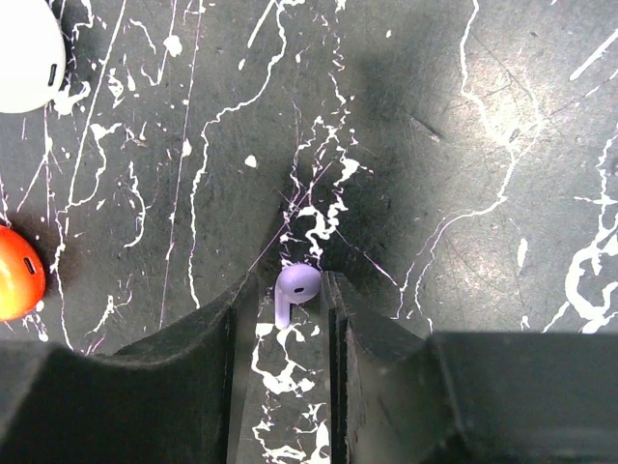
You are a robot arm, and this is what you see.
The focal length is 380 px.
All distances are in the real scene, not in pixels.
The distance from the spot at pixel [177, 60] to the spot at pixel [121, 131] is 3.8 centimetres.
The distance from the camera to the spot at pixel [332, 167] comes out to 13.7 centimetres.
The segment joining the spot at pixel [258, 87] and the spot at pixel [332, 167] has a length of 3.8 centimetres.
Between the spot at pixel [314, 161] and the spot at pixel [322, 448], the one that comes first in depth is the spot at pixel [314, 161].
